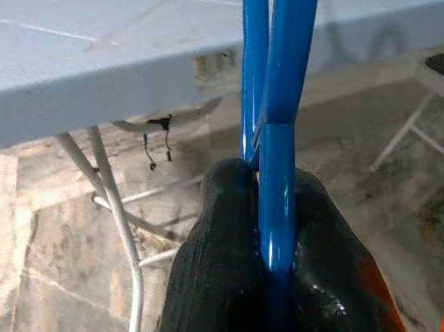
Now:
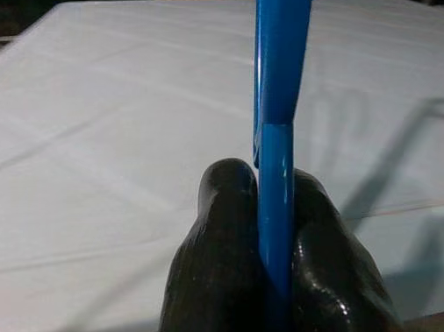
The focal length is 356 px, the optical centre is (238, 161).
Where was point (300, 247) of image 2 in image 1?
on the gripper
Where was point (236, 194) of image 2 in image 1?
on the gripper
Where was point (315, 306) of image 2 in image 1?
on the gripper
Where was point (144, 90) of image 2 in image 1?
out of view
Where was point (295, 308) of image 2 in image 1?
on the gripper
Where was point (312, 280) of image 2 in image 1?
on the gripper
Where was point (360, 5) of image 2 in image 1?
out of view
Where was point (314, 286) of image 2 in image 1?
on the gripper
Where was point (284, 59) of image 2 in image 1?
on the gripper
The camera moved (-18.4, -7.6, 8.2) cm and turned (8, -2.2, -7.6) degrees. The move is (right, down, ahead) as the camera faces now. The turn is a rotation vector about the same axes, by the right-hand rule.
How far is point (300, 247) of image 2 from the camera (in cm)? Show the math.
Same point in image 1: it moves with the camera, so can't triangulate
Estimated depth ≈ 6.3 cm
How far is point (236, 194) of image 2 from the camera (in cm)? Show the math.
Same point in image 1: it moves with the camera, so can't triangulate
Estimated depth ≈ 7.5 cm
